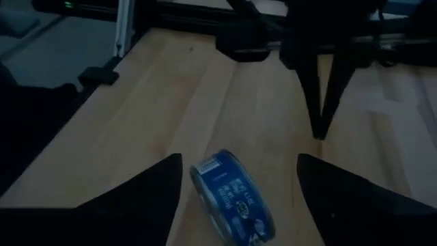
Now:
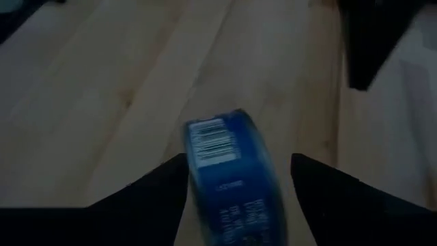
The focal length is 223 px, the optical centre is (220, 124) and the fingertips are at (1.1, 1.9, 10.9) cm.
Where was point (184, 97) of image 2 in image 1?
[202, 149]
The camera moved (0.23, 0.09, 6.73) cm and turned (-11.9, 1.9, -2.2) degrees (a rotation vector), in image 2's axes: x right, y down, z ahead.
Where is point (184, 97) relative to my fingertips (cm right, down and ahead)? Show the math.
In image 1: (202, 149)
Lens distortion: small, but the shift is too small to rely on once the turn is undone
Depth by eye: about 19.9 cm
Right of the camera = (x - centre x) * depth / focal length = (184 - 220) * 19.9 / 223 = -3.2 cm
Down from the camera = (y - centre y) * depth / focal length = (97 - 124) * 19.9 / 223 = -2.4 cm
Offset = (right, down, depth) - fingertips = (-3.2, -2.4, 19.9) - (1.1, 1.9, 10.9) = (-4.3, -4.3, 9.0) cm
Would closing now pinch that exact spot? no
